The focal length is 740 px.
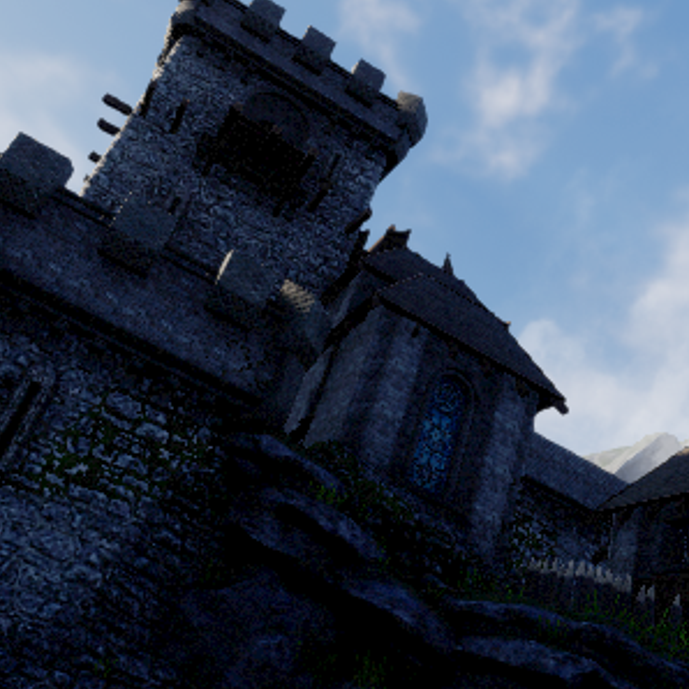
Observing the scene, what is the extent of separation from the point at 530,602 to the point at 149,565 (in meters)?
8.72

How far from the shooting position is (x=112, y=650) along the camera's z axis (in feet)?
52.0

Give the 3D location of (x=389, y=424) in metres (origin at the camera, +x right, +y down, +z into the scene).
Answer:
(1.24, 2.23, 20.71)

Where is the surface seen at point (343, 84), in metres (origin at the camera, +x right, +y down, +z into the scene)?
(-0.09, -11.24, 32.01)

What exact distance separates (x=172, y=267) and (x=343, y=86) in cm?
1614

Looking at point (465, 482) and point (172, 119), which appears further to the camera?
point (172, 119)

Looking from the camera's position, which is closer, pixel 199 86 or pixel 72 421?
pixel 72 421

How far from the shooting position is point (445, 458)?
21787 millimetres

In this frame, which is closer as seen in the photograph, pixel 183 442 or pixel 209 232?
pixel 183 442

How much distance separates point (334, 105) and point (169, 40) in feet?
23.7

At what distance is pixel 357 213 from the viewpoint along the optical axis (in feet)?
100

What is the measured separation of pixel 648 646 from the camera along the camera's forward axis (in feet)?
51.4

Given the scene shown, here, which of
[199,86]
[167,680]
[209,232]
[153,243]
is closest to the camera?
[167,680]

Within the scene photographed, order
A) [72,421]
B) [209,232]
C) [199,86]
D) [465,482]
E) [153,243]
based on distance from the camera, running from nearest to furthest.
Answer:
[72,421], [153,243], [465,482], [209,232], [199,86]

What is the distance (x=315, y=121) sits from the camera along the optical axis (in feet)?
102

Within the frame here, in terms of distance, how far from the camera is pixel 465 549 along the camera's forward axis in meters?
20.3

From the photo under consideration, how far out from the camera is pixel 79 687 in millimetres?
15247

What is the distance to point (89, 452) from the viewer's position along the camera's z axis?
17.3 m

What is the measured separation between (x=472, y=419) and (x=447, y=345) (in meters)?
2.37

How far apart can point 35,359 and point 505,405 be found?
1343 cm

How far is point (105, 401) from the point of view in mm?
17821

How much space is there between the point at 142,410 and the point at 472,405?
9856mm

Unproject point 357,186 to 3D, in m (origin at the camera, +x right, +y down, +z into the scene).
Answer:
(0.49, -6.63, 30.99)
